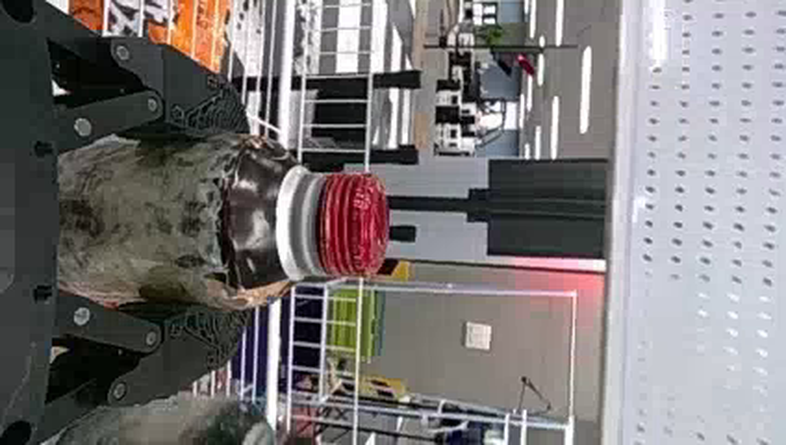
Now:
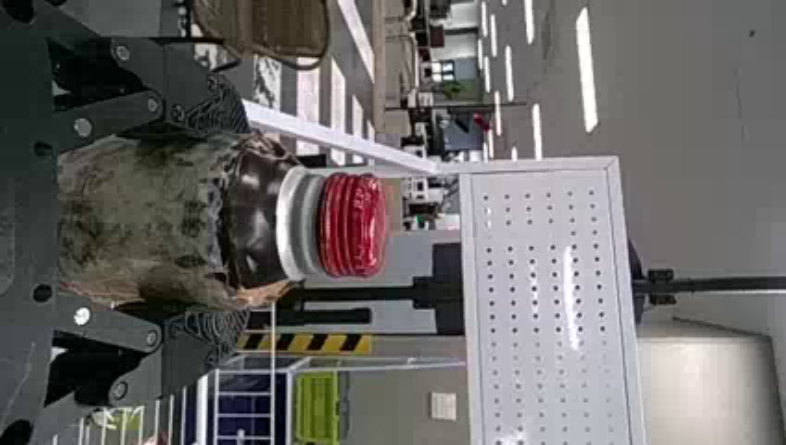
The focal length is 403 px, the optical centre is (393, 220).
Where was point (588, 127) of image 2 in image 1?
[648, 69]
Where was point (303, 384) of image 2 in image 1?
[339, 298]
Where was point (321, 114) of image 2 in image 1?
[361, 40]
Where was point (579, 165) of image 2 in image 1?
out of view
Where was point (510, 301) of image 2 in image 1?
[677, 118]
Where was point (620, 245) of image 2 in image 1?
out of view
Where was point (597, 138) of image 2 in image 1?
hidden
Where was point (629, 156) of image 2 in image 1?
hidden
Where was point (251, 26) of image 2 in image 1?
out of view
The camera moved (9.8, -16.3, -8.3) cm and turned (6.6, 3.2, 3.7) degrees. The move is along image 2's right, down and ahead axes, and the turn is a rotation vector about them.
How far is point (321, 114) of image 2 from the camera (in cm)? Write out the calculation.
In image 1: (361, 40)
Lens distortion: small
With the camera's turn undone = (361, 40) rotated by (-6.6, -3.2, -3.7) degrees = (330, 95)
Disparity in y = 95 - 114 = -19 px
Pixels from centre = 95 - 220 = -125 px
Depth = (focal length * move down - pixels from centre * move ahead) / disparity = (403 * (-16.3) - (-125) * (-8.3)) / (-19) = (-6568.9 - 1037.5) / (-19) = -7606.4 / (-19) = 400.3 cm
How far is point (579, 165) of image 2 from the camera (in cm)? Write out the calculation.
In image 1: out of view, so can't triangulate
Depth: about 48.4 cm
